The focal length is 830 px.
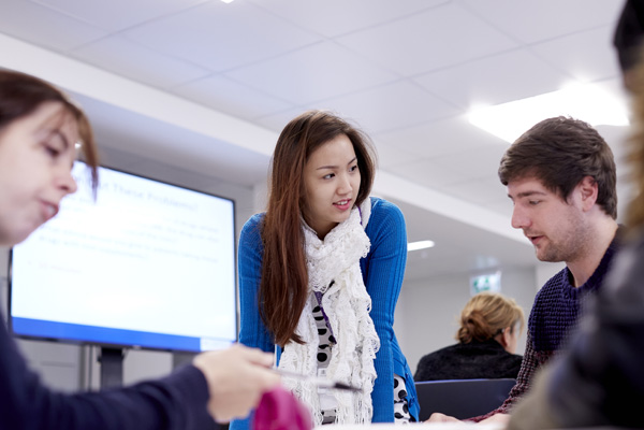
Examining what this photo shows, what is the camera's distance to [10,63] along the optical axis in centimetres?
391

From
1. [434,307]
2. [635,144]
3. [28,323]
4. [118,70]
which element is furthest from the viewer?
[434,307]

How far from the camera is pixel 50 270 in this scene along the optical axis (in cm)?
323

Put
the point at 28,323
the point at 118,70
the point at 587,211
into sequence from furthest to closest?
the point at 118,70 > the point at 28,323 > the point at 587,211

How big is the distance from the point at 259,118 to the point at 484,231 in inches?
123

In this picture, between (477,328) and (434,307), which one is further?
(434,307)

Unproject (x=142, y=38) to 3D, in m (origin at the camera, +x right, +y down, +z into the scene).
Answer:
(-0.86, -0.85, 3.96)

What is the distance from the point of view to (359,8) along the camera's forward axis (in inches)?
144

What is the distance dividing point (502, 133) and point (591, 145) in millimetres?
3791

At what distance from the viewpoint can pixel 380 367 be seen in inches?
72.7

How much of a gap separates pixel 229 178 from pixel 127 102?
1.41 metres

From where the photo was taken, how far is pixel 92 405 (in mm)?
740

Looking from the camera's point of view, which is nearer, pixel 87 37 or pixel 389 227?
pixel 389 227

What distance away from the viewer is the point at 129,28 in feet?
12.7

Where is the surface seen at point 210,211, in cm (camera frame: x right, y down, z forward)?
(-55, -2, 409)

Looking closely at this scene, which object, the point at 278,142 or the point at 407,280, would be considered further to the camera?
the point at 407,280

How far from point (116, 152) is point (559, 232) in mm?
4206

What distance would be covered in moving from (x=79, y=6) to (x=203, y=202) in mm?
1064

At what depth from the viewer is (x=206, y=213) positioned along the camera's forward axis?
407 centimetres

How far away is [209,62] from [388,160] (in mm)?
2087

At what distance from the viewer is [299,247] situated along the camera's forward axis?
6.38 ft

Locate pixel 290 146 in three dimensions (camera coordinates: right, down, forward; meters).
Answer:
(-0.08, -0.17, 2.04)

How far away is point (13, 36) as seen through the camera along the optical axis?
3.96 m
